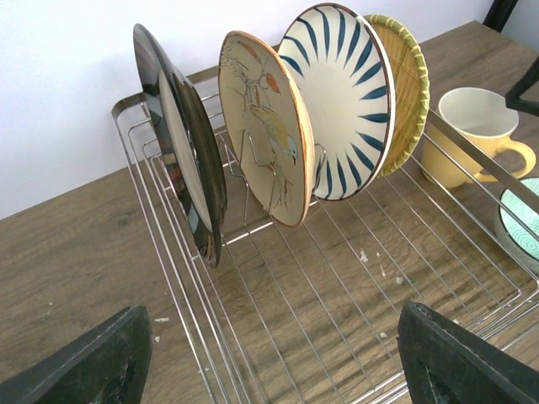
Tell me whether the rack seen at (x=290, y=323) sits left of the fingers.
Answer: No
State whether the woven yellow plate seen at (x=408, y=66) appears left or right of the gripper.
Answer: Right, no doubt.
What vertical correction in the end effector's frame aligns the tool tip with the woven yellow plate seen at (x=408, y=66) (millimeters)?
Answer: Move the gripper 60 mm up.
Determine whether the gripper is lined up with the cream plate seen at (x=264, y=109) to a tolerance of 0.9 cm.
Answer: No
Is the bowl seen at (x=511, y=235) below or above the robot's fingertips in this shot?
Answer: The bowl seen at (x=511, y=235) appears above the robot's fingertips in the shot.
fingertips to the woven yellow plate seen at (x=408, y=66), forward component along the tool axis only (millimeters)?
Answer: Looks like 271 mm.
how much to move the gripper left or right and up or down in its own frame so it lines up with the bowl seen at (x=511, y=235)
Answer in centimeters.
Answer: It's 23.3 cm to the right and 9.0 cm down in the gripper's frame.
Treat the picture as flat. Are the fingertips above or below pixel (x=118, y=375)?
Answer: The fingertips appear above pixel (x=118, y=375) in the picture.
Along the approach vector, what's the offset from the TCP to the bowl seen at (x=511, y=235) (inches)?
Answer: About 8.1 in along the axis.
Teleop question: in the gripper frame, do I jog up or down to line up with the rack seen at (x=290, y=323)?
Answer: Go down.
